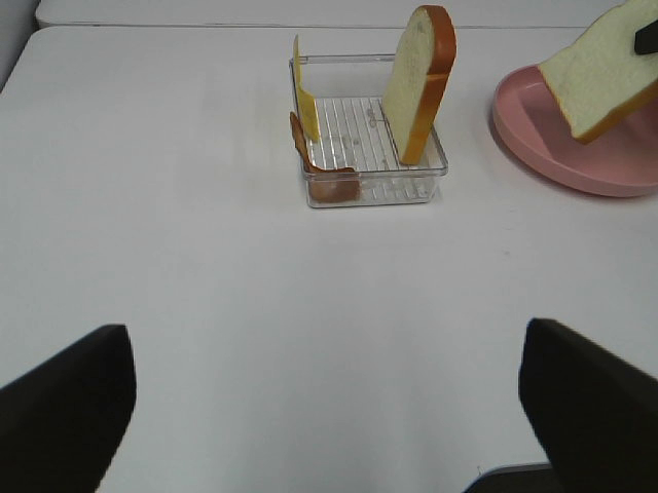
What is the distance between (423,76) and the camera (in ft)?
1.520

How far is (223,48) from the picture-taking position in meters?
0.649

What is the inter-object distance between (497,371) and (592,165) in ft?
0.899

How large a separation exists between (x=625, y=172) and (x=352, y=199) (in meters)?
0.293

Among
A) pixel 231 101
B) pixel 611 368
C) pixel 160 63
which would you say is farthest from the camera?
pixel 160 63

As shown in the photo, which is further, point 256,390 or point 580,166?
point 580,166

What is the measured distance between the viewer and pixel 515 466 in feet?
1.120

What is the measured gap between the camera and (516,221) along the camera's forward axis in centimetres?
48.7

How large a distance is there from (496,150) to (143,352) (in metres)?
0.404

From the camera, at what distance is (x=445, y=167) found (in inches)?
18.11

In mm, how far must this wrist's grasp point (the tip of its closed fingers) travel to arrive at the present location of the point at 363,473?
249

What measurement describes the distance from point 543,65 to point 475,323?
0.302 metres

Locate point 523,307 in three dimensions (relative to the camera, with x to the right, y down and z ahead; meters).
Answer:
(0.163, 0.069, 0.423)

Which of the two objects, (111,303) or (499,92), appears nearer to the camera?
(111,303)

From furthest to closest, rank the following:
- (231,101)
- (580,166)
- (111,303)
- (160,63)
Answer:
(160,63), (231,101), (580,166), (111,303)

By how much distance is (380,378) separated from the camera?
0.375 m

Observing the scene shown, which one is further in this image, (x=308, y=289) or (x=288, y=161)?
(x=288, y=161)

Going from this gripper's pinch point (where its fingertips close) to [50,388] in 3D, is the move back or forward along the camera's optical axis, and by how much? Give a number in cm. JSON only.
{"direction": "back", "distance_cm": 3.3}

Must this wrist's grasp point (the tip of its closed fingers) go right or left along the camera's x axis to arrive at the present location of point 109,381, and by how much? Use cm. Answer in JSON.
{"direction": "left", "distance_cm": 4.5}

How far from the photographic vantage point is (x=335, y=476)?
12.99 inches

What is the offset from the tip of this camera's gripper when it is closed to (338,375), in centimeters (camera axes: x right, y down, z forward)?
(0.9, 8.0, 25.4)

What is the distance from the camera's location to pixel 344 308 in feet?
1.353

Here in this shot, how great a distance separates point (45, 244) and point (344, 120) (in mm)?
322

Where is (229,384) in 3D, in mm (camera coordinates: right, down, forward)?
(-70, 115, 365)

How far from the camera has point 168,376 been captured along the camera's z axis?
0.367 meters

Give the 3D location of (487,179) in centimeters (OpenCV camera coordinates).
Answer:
(16.5, -4.6, 52.3)

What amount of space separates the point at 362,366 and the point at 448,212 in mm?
185
